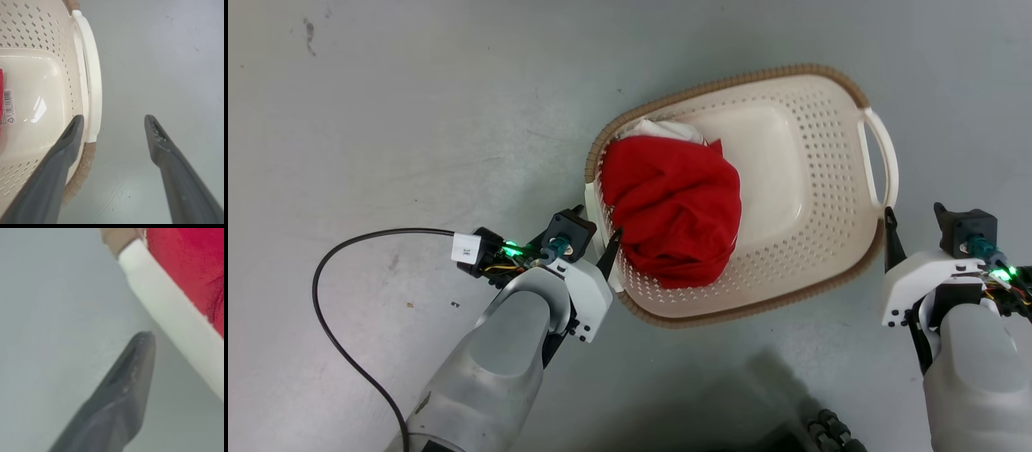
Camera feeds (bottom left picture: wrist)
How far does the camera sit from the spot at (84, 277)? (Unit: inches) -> 11.2 inches.
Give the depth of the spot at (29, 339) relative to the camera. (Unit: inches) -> 11.3 inches.
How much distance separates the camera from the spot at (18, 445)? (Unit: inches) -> 11.1 inches.
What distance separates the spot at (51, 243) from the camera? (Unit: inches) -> 11.4 inches.
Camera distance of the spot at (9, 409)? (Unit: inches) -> 11.3 inches.
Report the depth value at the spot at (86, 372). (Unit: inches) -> 10.9 inches.
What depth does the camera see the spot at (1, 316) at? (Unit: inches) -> 11.5 inches.
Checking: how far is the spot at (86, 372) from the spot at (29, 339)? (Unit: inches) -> 2.0 inches.
